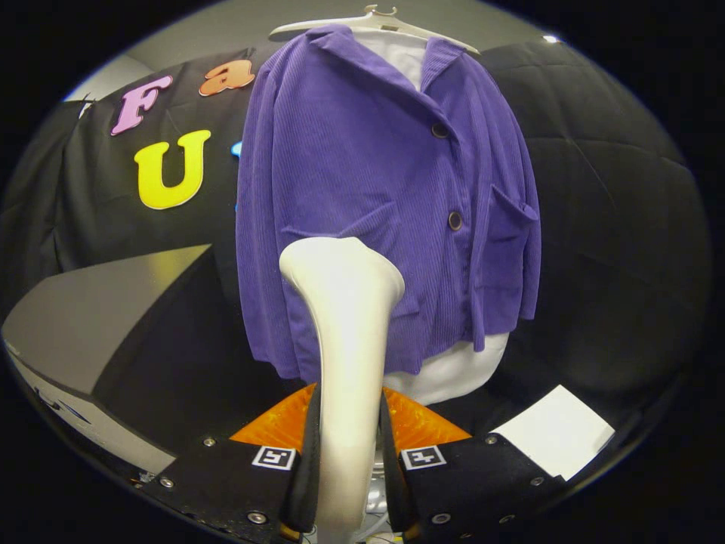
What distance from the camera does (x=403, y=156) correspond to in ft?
0.79

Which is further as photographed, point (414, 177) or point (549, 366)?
point (549, 366)

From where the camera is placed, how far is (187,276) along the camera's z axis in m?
0.21

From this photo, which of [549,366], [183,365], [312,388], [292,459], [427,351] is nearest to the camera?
[292,459]

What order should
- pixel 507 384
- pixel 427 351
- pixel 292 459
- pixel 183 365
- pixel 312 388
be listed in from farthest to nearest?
1. pixel 507 384
2. pixel 427 351
3. pixel 183 365
4. pixel 312 388
5. pixel 292 459

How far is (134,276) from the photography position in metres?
0.20

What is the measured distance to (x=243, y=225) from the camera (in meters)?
0.25

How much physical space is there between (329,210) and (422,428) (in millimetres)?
225

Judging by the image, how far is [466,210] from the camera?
10.03 inches

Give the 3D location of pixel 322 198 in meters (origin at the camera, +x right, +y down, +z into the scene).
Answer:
(-0.040, -0.086, 0.238)

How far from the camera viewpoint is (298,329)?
0.27 metres

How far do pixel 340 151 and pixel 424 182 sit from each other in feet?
0.31

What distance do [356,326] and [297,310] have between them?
0.16m

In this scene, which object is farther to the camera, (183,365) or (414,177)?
(414,177)

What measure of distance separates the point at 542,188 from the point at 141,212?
4.215 feet

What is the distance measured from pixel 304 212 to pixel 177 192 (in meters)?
0.70

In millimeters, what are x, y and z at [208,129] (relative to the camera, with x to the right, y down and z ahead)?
(-509, -567, 580)

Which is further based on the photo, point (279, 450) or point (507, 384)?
point (507, 384)

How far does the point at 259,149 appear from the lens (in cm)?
21.3

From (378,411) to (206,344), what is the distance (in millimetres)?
210

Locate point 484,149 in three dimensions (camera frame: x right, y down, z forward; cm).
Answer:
(14.6, -16.7, 23.4)

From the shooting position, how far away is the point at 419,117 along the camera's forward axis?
0.22 m

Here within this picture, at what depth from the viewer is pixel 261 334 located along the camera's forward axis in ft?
0.99
